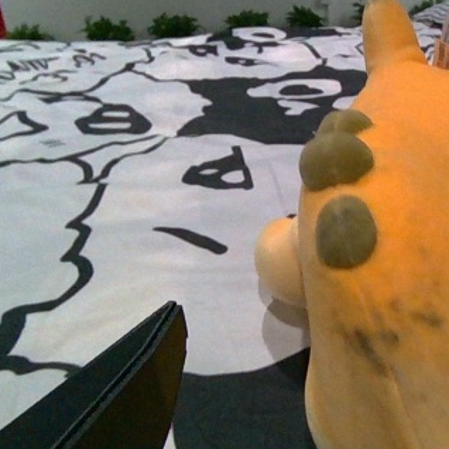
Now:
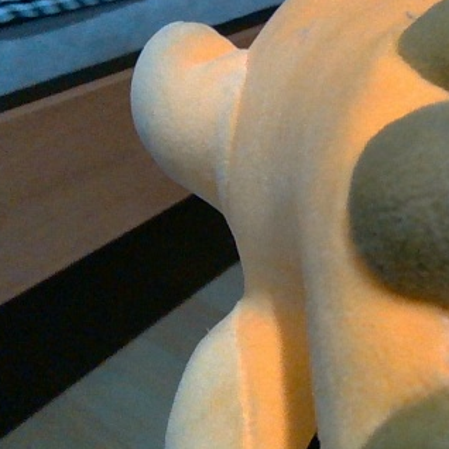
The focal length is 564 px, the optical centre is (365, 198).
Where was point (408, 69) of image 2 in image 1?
moved
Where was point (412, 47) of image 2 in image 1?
moved
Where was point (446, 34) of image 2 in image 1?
moved
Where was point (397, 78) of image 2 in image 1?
moved
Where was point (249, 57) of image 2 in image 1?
moved
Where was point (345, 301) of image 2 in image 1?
moved
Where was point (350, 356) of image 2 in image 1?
moved
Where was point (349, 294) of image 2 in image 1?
moved
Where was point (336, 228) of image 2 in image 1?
moved
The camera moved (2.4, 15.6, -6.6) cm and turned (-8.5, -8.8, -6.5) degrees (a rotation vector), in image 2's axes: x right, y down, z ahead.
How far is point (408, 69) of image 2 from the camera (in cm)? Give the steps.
In image 1: it moved, so can't triangulate
Depth by eye ≈ 6.8 cm
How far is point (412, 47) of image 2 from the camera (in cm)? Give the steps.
In image 1: it moved, so can't triangulate
Depth by eye ≈ 6.9 cm
